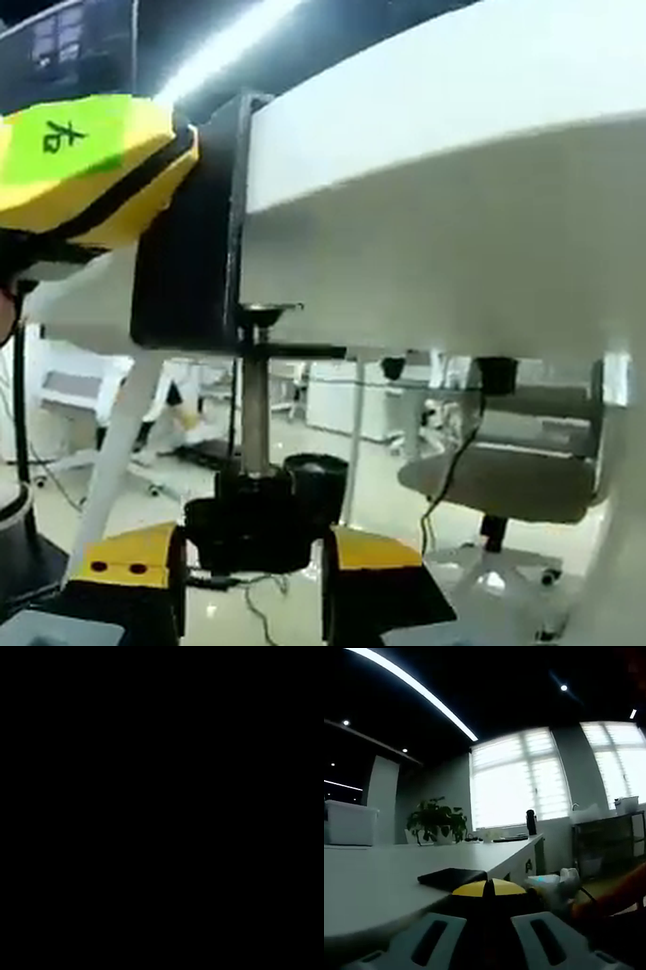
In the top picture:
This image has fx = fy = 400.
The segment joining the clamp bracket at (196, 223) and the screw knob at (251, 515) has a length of 7.2 centimetres.
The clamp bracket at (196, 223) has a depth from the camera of 7.7 centimetres.
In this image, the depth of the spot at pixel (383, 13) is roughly 211.6 centimetres.
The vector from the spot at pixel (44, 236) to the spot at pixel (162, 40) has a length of 322.1 centimetres.
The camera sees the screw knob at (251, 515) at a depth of 9.2 centimetres.
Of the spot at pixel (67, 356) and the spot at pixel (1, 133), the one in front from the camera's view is the spot at pixel (1, 133).
